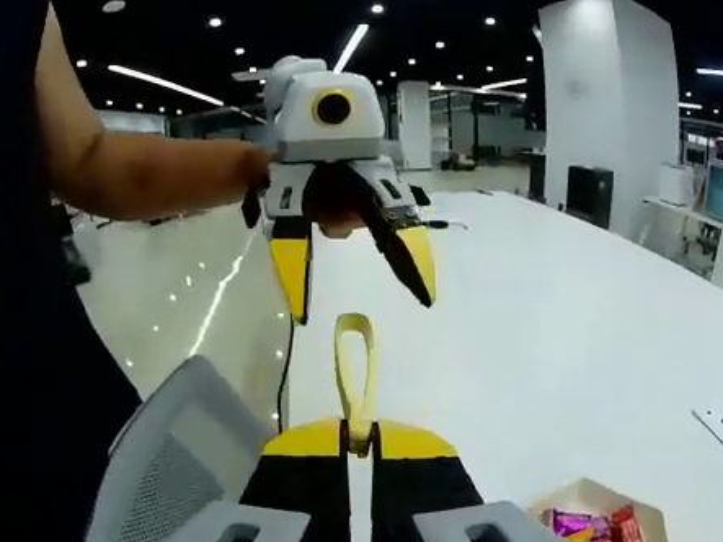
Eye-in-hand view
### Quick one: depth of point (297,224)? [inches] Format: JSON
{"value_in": 7.6}

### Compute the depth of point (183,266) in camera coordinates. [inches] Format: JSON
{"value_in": 144.6}

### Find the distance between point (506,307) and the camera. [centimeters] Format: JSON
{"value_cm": 66.8}

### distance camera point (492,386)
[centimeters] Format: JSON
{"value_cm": 46.3}

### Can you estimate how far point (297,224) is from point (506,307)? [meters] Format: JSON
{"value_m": 0.592}

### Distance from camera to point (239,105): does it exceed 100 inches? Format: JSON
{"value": true}

